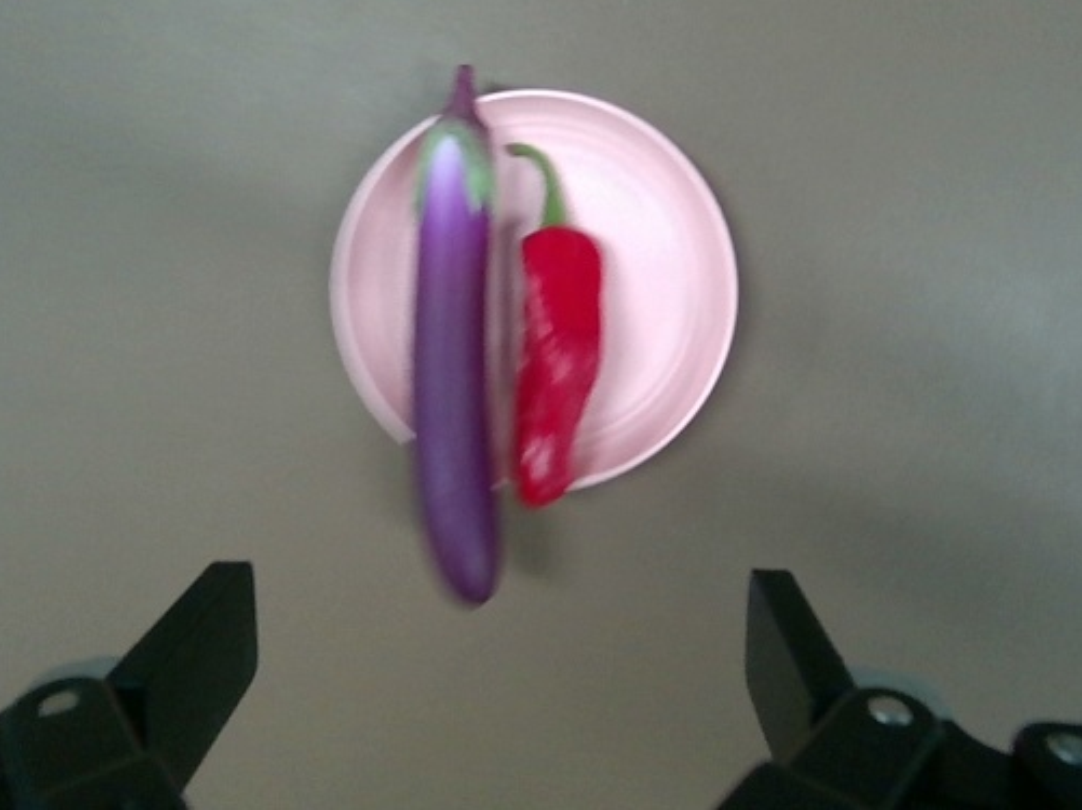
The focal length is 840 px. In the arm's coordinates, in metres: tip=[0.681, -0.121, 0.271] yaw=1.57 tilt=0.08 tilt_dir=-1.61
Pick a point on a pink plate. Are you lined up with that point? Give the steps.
Pink plate: at (666, 227)
Where the gripper would land: (572, 391)
Error right in the picture ≈ 0.046 m
Error up in the picture ≈ 0.076 m
Picture right, in the arm's axes = (cos(yaw), sin(yaw)) = (cos(1.57), sin(1.57)) = (0.001, 1.000)
Picture up, in the arm's axes = (-sin(yaw), cos(yaw)) = (-1.000, 0.001)
Move = error right × picture right + error up × picture up = 0.046 × (0.001, 1.000) + 0.076 × (-1.000, 0.001) = (-0.076, 0.046) m
New position = tip + move = (0.681, -0.121) + (-0.076, 0.046) = (0.605, -0.075) m
Distance to move = √((-0.076)² + 0.046²) = 0.089 m
Lined up (within 0.02 m)? 0.089 ≥ 0.02, so no
